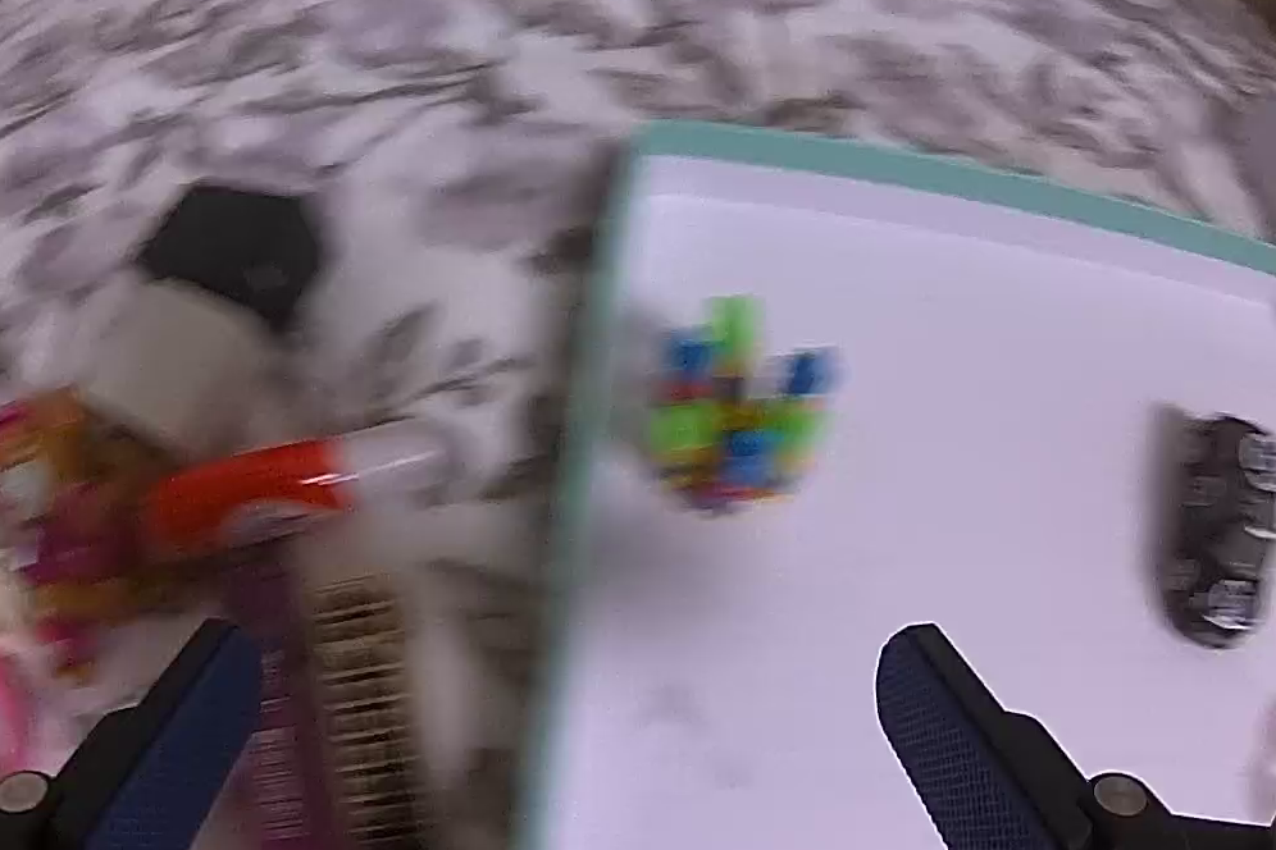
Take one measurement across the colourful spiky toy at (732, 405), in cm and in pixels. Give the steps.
Actual size ≈ 3.7 cm
Endpoints: (659, 386), (819, 429)
Size in pixels = √((819 − 659)² + (429 − 386)²) = 166 px
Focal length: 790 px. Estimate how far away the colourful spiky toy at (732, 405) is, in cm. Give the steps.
Distance = focal length × actual size ÷ size in pixels = 790 × 3.7 ÷ 166 = 17.6 cm
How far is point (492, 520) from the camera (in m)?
0.198
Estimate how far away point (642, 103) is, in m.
0.269
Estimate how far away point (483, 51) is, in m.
0.288
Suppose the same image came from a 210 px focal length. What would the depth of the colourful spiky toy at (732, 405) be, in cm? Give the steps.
Distance = focal length × actual size ÷ size in pixels = 210 × 3.7 ÷ 166 = 4.7 cm
